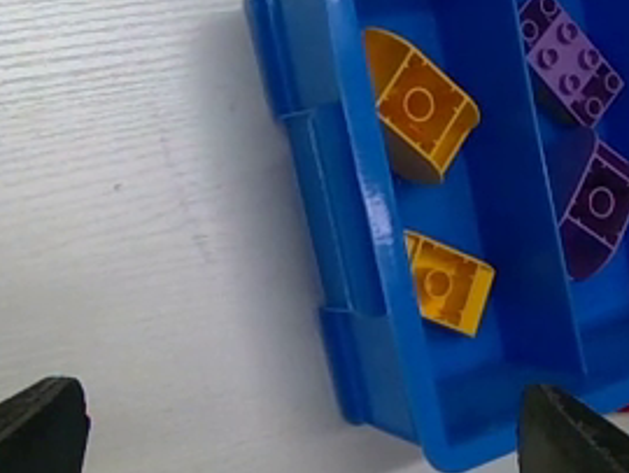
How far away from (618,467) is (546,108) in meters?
0.35

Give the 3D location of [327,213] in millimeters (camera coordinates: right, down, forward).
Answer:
(5, -9, 361)

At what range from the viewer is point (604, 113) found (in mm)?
444

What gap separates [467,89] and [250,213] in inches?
4.30

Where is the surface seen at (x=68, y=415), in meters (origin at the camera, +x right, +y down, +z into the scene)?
(-0.039, 0.029, 0.145)

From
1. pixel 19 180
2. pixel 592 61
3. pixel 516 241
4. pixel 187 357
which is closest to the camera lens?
pixel 19 180

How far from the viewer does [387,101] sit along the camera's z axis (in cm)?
36.3

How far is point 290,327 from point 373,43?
122 millimetres

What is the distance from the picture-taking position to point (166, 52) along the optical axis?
0.37m

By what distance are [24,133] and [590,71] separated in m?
0.25

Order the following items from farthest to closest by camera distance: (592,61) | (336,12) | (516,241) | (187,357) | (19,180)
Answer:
1. (592,61)
2. (516,241)
3. (187,357)
4. (19,180)
5. (336,12)

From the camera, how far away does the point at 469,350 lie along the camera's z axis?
41.6 centimetres

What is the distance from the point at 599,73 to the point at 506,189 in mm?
80

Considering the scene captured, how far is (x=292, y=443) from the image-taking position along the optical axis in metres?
0.39

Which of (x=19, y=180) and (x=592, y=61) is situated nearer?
(x=19, y=180)

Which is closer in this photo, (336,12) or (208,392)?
(336,12)

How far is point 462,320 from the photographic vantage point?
15.42 inches

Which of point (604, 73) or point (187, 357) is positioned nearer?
point (187, 357)

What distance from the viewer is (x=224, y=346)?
14.88 inches

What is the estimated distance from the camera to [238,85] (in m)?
0.38

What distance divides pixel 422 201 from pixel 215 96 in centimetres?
10.2

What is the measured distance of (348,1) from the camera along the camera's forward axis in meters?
0.31

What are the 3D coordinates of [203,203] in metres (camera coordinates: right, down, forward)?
(-0.045, -0.013, 0.376)
